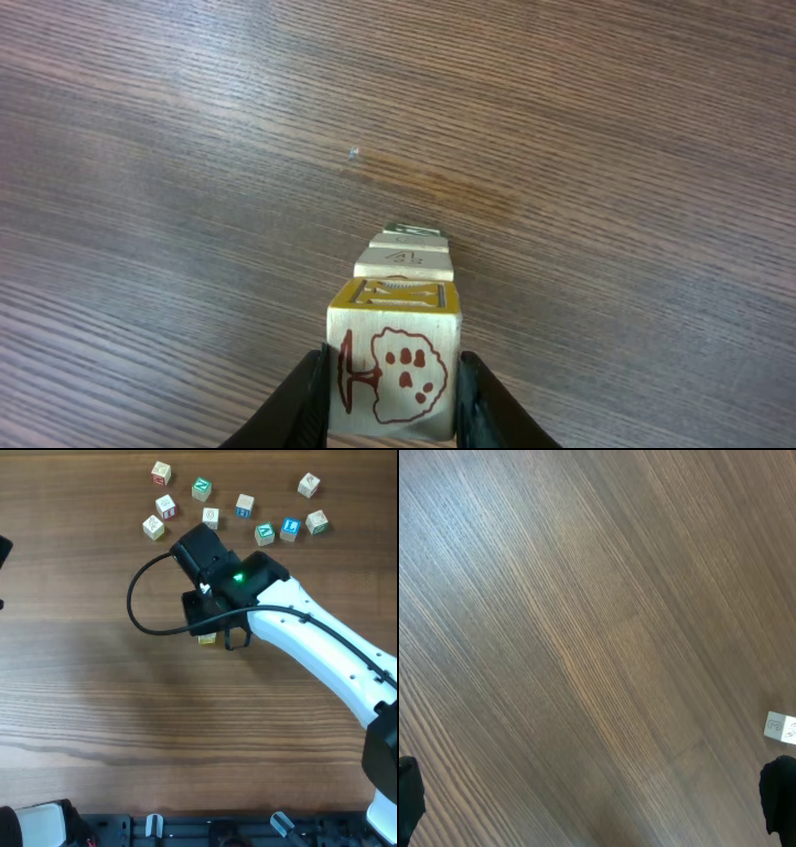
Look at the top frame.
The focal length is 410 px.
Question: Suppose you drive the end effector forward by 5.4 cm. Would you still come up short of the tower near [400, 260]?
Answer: Nope.

